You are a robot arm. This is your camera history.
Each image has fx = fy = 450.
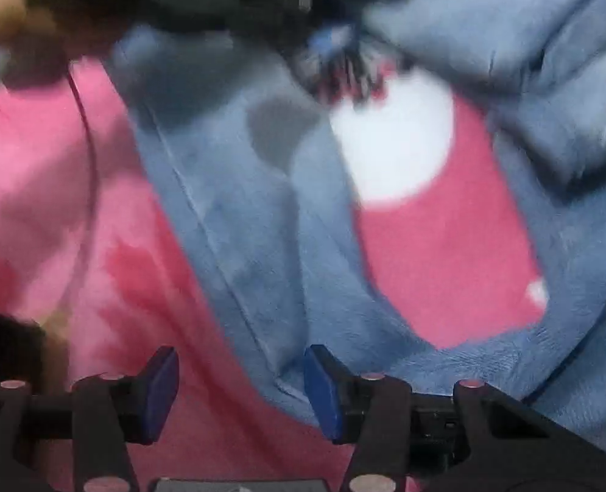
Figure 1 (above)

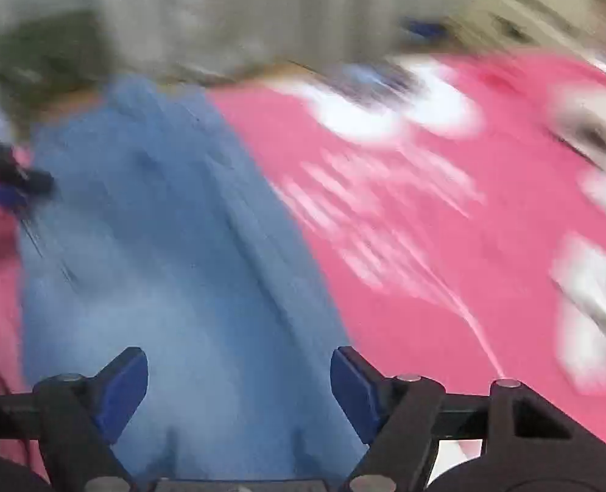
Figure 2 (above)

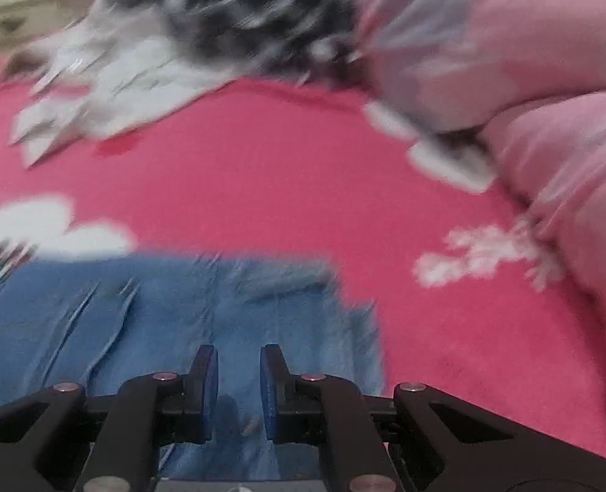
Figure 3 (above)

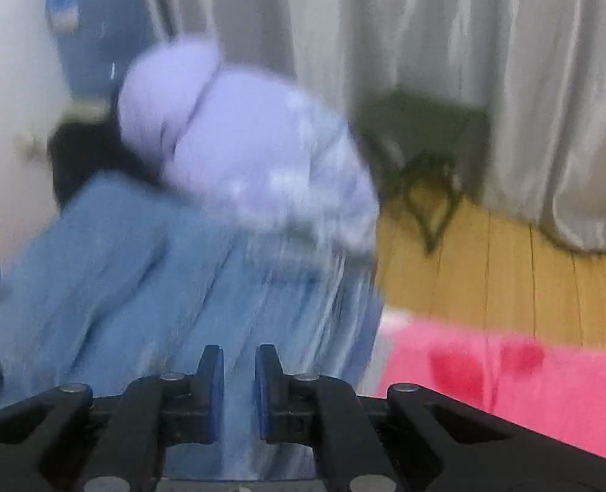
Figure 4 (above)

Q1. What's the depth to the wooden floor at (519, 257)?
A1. 44.9 inches from the camera.

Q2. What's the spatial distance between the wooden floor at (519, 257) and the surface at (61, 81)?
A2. My estimate is 55.2 inches.

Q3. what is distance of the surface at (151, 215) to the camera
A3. Estimated at 9.9 inches.

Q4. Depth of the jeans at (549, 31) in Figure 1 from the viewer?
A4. Around 7.4 inches.

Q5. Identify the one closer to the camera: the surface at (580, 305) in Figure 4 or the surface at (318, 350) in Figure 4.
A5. The surface at (318, 350) in Figure 4 is nearer the lens.

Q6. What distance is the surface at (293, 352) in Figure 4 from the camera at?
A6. Looks like 7.0 inches.

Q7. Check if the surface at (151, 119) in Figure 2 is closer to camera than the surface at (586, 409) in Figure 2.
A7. No

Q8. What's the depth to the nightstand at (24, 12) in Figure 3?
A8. About 43.6 inches.

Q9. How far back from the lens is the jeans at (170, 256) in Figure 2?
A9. Roughly 13.6 inches.

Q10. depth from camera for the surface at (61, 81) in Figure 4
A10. About 44.9 inches.

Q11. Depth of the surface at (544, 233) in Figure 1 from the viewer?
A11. 7.4 inches, roughly.

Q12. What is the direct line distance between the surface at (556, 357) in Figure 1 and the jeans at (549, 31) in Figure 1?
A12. Around 6.1 inches, point to point.

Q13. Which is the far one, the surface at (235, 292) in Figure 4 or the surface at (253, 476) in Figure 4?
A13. Probably the surface at (235, 292) in Figure 4.

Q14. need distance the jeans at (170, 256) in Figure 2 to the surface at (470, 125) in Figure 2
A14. roughly 14.0 inches

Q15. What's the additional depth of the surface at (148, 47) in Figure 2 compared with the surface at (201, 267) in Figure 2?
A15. 35.1 inches farther.

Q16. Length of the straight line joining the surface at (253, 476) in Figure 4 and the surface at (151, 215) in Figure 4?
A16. Somewhere around 6.4 inches.

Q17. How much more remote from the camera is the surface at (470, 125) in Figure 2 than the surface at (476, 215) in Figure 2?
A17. 3.0 inches behind.

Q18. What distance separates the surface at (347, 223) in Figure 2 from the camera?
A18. About 15.0 inches from the camera.

